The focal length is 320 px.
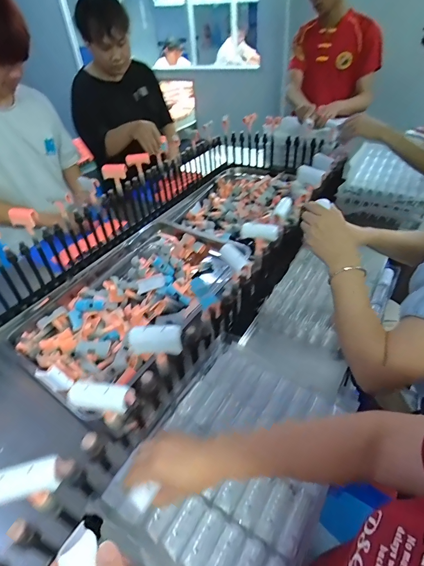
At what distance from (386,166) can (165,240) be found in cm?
85.1

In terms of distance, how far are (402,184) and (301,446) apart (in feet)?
3.24

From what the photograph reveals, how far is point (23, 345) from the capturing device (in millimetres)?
789

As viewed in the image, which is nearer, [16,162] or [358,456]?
[358,456]

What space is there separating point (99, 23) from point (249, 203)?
0.86 m

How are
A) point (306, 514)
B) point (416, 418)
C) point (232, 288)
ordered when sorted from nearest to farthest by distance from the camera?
point (416, 418), point (306, 514), point (232, 288)

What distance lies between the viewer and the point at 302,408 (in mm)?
548

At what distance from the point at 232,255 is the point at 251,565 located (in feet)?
1.49

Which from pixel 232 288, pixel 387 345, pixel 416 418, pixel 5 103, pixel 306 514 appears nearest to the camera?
pixel 416 418

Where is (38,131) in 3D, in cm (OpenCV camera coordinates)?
(-58.6, -51.2, 109.1)

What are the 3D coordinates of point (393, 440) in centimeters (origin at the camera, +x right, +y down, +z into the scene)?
(20.1, 17.5, 35.9)

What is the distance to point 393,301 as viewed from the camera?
1.04m

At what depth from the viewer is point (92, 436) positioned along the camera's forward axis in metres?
0.44

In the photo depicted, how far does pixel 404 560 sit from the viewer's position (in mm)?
255

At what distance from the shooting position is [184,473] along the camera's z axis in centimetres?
38.9

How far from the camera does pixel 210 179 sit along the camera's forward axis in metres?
1.46

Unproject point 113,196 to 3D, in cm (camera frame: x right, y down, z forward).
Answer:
(-33.7, -29.3, 110.0)

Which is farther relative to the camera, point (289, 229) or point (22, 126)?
point (22, 126)

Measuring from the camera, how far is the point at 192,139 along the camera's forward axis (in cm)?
130.8

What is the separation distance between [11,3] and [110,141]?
0.48 meters

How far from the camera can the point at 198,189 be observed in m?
1.47

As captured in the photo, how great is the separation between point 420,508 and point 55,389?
0.62 metres

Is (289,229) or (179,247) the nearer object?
(289,229)
